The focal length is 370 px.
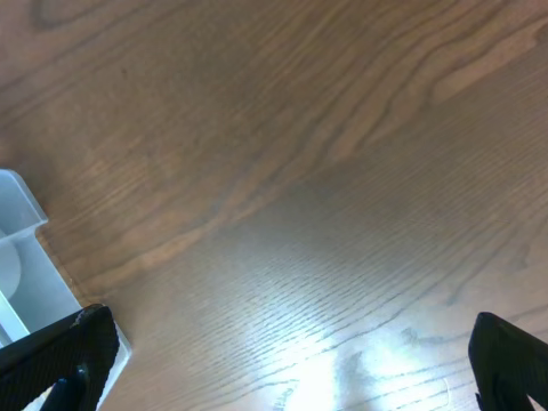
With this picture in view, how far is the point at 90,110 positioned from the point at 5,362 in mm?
342

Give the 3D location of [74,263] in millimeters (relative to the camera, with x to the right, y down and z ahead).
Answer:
(-207, 60, 392)

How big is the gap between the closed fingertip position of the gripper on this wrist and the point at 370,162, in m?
0.273

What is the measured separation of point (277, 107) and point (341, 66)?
6.8 cm

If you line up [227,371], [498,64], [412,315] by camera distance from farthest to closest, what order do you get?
[227,371] > [412,315] > [498,64]

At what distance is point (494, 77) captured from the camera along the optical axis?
31.9cm

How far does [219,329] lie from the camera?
388mm

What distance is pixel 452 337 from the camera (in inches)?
14.31

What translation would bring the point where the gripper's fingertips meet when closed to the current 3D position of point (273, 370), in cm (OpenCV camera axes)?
(-0.4, 13.9, 29.5)

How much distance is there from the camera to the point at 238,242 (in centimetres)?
37.0

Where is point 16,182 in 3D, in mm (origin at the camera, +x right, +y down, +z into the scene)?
(-257, -23, 377)

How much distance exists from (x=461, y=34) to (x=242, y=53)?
0.195m

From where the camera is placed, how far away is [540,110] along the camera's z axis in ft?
1.047

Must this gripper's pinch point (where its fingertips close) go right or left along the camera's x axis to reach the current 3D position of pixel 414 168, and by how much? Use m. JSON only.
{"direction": "right", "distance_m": 0.128}

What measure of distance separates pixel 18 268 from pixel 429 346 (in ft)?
1.413

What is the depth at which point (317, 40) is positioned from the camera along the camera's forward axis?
33.0 cm

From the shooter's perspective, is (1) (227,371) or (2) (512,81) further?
(1) (227,371)

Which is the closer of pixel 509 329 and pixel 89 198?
pixel 509 329

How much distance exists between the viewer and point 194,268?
14.93 inches

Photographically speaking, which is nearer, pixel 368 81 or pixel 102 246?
pixel 368 81

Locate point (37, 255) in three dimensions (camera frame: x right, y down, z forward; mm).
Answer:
(-246, 52, 392)

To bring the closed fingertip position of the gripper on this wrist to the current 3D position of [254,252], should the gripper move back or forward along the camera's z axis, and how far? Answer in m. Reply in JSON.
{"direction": "forward", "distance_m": 0.275}

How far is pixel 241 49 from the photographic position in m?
0.338

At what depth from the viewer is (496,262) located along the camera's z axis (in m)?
0.346

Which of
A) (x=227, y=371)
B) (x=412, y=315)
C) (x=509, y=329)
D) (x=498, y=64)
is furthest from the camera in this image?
(x=227, y=371)

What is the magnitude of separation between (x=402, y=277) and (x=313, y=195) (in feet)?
0.392

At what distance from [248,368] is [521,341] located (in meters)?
0.358
